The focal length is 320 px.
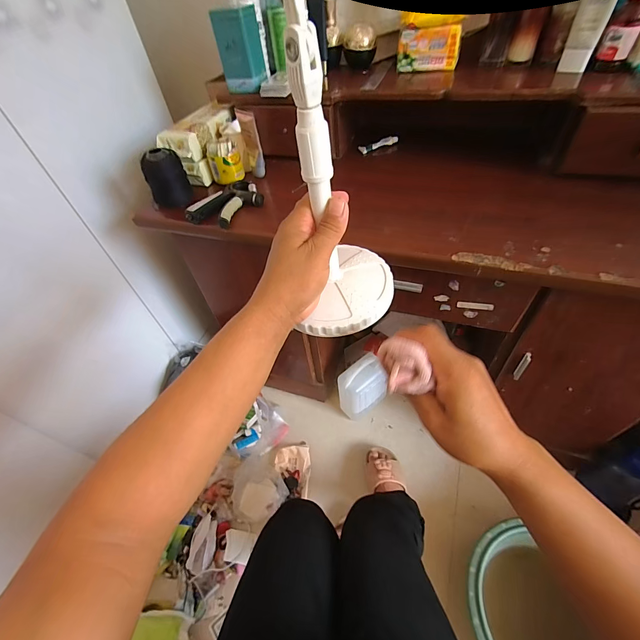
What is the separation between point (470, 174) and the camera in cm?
62.5

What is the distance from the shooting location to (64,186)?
0.665m

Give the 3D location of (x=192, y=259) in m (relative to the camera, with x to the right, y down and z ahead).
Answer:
(-0.301, -0.142, 0.761)

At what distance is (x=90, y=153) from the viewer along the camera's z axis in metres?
0.695

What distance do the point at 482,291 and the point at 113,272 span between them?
838 mm

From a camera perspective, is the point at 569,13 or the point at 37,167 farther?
the point at 37,167

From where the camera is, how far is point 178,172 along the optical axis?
61.2 cm

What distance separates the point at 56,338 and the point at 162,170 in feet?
1.563

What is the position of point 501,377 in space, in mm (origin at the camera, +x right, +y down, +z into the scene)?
(384, 121, 679)

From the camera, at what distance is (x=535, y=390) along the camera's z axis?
2.216 ft

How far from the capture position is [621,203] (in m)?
0.525

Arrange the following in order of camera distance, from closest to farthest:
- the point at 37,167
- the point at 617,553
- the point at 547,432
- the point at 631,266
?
the point at 617,553 → the point at 631,266 → the point at 37,167 → the point at 547,432

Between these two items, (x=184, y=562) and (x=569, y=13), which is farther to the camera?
(x=184, y=562)

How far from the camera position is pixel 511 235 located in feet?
1.593

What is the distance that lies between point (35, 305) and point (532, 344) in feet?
3.238

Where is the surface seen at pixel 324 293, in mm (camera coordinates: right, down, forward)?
(5, -26, 316)

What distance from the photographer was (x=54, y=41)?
1.927 ft

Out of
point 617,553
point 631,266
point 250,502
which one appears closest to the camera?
point 617,553

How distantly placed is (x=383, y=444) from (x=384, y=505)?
1.611 ft

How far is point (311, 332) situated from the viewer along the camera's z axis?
306mm

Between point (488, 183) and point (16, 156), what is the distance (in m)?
0.861

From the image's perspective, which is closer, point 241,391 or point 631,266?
point 241,391

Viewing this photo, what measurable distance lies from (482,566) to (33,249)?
1137mm
